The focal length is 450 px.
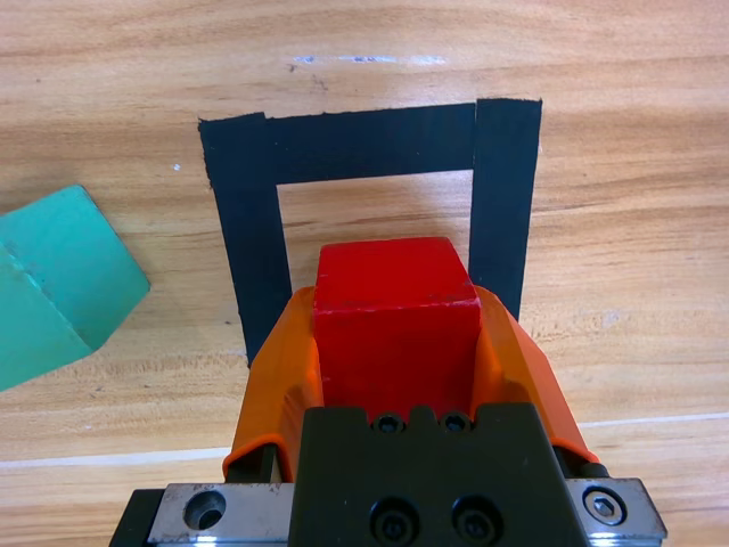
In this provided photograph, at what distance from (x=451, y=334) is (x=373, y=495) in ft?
0.170

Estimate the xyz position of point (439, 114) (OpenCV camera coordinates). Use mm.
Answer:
(23, -48, 133)

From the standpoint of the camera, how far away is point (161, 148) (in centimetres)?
13.5

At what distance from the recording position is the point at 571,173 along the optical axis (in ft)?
0.467

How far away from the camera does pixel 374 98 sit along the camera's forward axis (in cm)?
13.1

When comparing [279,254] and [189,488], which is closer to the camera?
[189,488]

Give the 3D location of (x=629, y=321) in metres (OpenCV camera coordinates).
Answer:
(0.100, 0.017, 0.167)

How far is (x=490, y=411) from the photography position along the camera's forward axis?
7.9 cm

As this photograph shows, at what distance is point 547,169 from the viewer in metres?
0.141

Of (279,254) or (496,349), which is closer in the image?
(496,349)

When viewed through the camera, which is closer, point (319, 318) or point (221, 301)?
point (319, 318)

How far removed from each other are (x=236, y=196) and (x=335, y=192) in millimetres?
31

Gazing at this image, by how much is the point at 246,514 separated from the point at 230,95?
109 mm

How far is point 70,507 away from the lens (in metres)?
0.200

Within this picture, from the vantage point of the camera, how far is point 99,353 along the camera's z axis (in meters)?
0.165

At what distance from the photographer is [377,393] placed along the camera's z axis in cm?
11.7

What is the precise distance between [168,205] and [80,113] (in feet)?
0.114

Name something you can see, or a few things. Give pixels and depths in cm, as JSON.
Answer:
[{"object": "green cube", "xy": [57, 286], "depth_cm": 11.4}, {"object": "red cube", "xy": [395, 325], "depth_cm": 10.7}]
